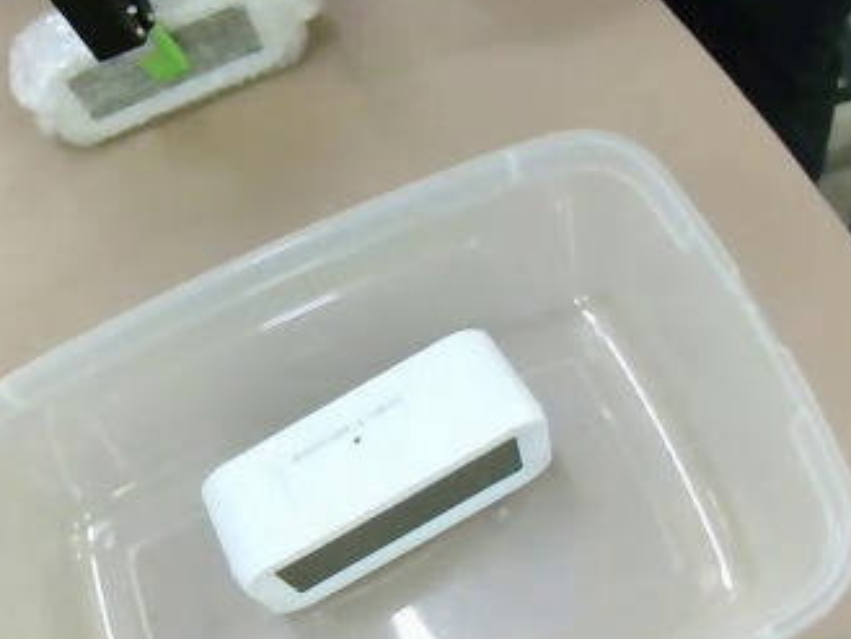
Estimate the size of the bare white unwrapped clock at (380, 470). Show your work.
Actual span ≈ 13.2 cm
Endpoints: (226, 559), (527, 386)
Span in the image = √((527 − 226)² + (559 − 386)²) = 347 px
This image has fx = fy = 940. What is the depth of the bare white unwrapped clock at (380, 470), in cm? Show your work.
Depth = focal length × actual span ÷ span in the image = 940 × 13.2 ÷ 347 = 35.8 cm
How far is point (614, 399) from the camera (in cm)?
41.4
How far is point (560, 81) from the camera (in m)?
0.486
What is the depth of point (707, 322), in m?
0.340
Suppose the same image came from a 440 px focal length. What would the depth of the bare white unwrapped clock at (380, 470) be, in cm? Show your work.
Depth = focal length × actual span ÷ span in the image = 440 × 13.2 ÷ 347 = 16.7 cm
